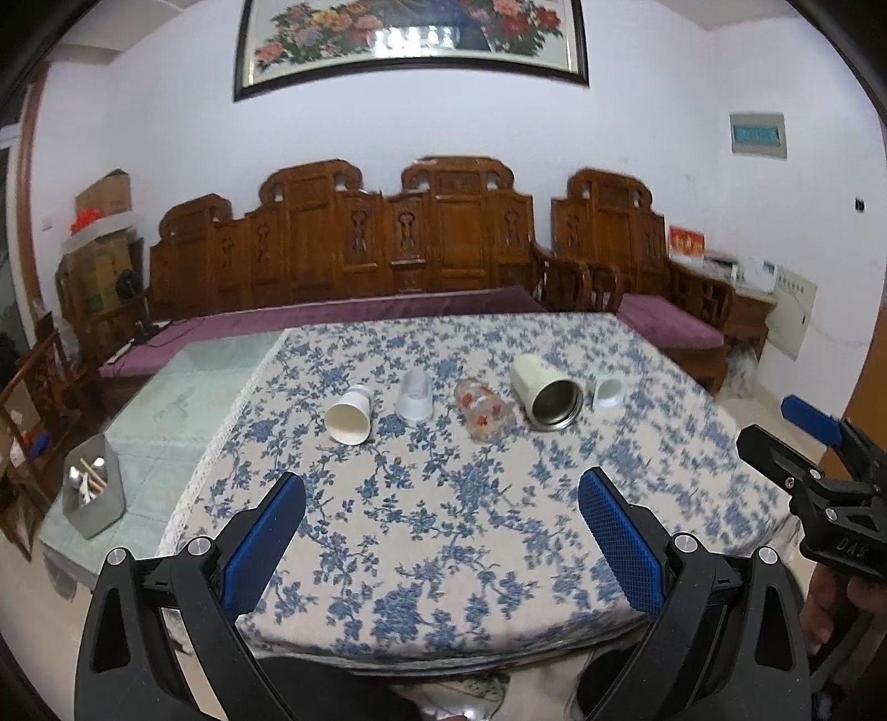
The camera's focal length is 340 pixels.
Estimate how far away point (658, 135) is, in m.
1.264
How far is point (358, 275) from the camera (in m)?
1.493
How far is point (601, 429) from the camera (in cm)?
51.3
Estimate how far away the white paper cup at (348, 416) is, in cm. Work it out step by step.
True size ≈ 8.8 cm
Opposite edges: (347, 444), (350, 387)
Size in the image = √((350 - 347)² + (444 - 387)²) = 57 px
Depth = focal length × true size / size in the image = 340 × 8.8 / 57 = 52.5 cm
